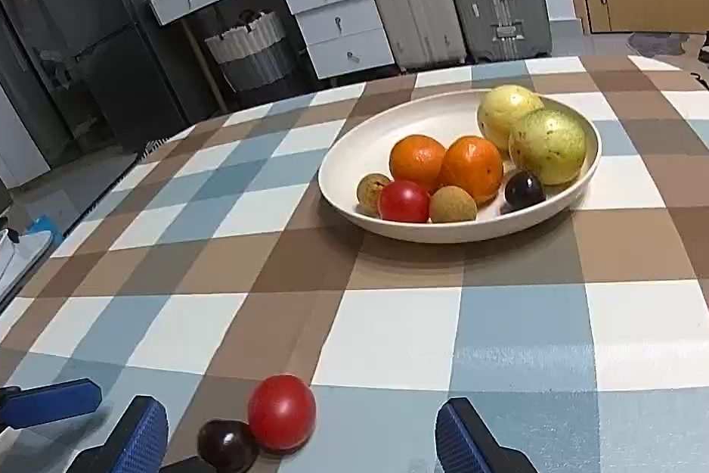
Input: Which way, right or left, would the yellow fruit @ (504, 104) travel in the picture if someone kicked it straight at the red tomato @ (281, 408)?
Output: Left
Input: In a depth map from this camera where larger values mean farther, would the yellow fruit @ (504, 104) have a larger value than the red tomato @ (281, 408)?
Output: Yes
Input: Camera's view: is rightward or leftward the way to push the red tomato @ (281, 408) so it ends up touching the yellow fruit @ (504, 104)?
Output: Rightward
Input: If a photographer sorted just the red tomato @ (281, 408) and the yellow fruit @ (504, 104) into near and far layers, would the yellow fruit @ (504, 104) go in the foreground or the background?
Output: The background
